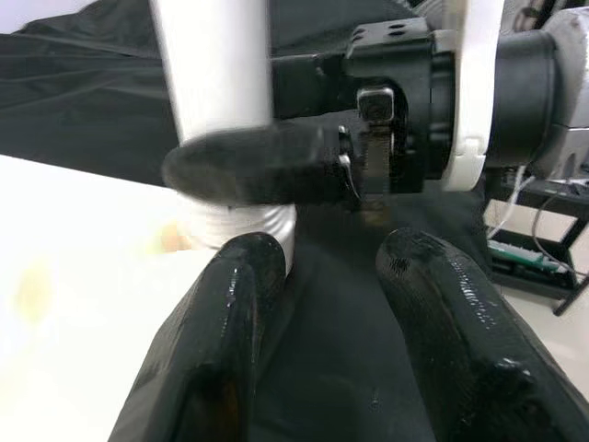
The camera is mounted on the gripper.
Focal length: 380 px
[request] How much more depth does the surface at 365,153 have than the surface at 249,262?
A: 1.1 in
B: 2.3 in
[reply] A
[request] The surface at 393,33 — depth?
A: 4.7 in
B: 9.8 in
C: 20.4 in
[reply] A
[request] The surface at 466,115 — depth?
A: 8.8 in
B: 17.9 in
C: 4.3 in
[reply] C
